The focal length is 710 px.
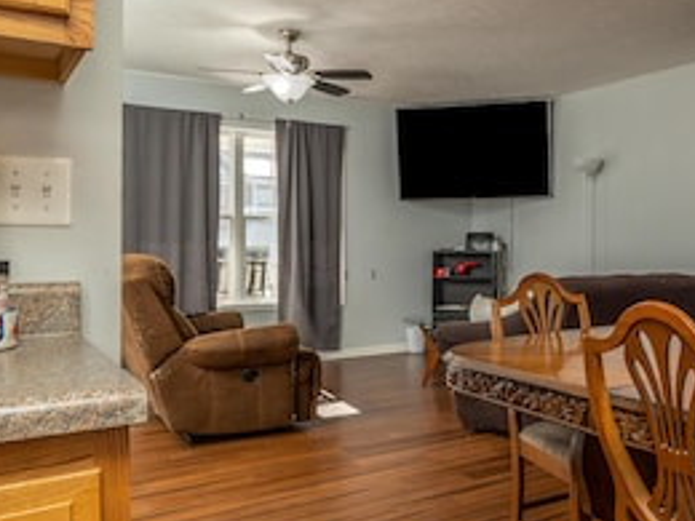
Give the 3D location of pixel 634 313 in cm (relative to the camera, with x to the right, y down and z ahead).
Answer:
(56, 11, 130)

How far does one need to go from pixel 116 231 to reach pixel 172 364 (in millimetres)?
2741

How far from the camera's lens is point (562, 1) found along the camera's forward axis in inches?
150

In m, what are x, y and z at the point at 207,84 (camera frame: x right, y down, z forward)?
(-1.06, -1.49, 6.46)

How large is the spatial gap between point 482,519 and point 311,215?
14.3 ft

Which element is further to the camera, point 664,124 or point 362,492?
point 664,124

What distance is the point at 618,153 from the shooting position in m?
5.65

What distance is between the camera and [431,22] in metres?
4.39

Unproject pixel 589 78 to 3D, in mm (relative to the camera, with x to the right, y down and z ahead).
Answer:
(2018, -1521, 5602)

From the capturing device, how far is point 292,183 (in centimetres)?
672

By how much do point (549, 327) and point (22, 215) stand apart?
1.67 meters

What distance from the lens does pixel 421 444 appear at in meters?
3.90

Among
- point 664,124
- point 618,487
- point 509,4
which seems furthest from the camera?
point 664,124

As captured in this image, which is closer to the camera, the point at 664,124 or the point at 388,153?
the point at 664,124

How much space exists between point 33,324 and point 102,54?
20.3 inches

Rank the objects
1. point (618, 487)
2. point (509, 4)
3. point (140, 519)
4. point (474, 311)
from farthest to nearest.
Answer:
1. point (474, 311)
2. point (509, 4)
3. point (140, 519)
4. point (618, 487)

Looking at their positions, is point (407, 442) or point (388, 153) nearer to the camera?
point (407, 442)

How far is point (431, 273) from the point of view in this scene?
24.0ft

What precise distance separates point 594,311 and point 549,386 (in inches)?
83.9

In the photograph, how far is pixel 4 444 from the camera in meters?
0.98

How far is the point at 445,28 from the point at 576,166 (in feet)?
7.13

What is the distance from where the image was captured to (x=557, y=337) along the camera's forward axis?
234cm

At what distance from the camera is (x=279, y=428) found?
4.45m
